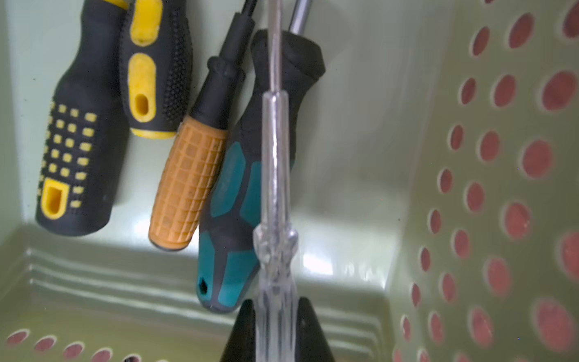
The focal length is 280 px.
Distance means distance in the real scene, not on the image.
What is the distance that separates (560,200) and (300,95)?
0.250 feet

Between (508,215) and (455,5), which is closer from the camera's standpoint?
(508,215)

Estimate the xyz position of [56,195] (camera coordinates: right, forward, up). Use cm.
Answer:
(-9.6, 11.0, -0.5)

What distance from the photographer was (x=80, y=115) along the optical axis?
0.105 meters

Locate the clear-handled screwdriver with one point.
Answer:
[275,173]

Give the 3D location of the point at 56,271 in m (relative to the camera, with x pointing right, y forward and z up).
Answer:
(-0.126, 0.148, -0.045)

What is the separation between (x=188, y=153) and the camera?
11.0cm

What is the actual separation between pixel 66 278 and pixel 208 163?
10.9 centimetres

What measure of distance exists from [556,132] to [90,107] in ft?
0.487

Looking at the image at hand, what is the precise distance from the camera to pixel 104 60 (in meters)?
0.103

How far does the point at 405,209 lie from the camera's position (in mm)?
130

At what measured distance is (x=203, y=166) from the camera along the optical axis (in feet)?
0.369

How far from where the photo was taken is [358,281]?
0.142 meters

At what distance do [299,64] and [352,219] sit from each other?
0.071 metres

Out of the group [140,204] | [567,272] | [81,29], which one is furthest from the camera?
[140,204]

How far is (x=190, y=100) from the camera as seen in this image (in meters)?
0.117

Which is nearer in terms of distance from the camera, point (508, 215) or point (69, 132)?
point (508, 215)

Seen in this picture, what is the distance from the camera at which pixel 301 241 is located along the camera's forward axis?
0.136m
